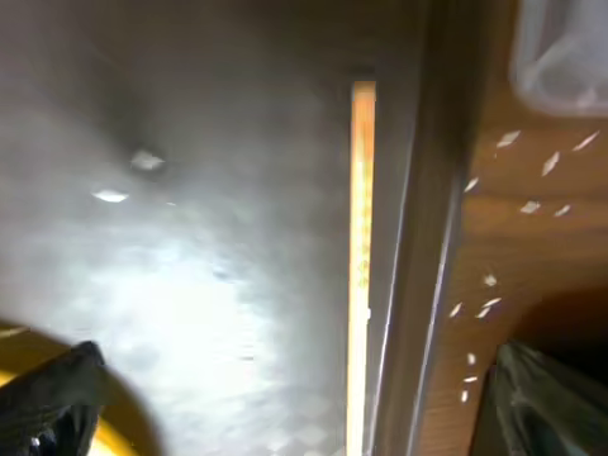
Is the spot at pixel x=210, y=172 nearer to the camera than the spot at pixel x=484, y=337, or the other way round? spot at pixel x=210, y=172
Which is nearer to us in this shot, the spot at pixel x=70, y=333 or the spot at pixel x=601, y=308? spot at pixel x=70, y=333
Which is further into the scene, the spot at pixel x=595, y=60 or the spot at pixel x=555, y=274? spot at pixel x=555, y=274
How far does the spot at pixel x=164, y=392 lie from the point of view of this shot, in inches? 6.7
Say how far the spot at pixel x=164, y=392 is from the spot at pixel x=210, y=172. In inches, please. 3.8
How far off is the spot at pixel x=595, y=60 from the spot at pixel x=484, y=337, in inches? 4.8
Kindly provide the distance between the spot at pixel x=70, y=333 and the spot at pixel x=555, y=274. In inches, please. 8.1
